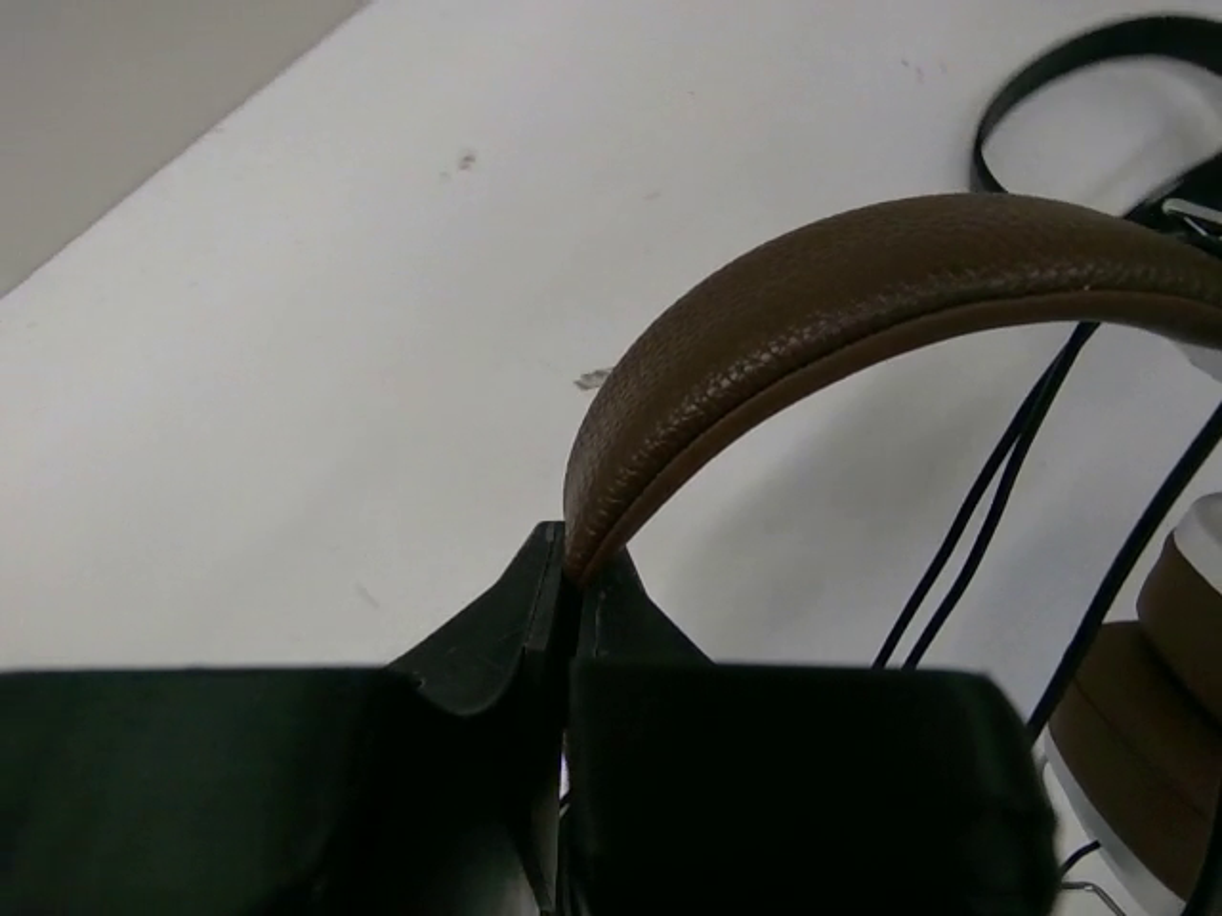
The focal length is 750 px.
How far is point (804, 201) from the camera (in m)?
0.42
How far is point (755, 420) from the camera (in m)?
0.10
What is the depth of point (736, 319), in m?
0.10
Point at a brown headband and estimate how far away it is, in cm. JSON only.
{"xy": [871, 285], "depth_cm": 9.2}
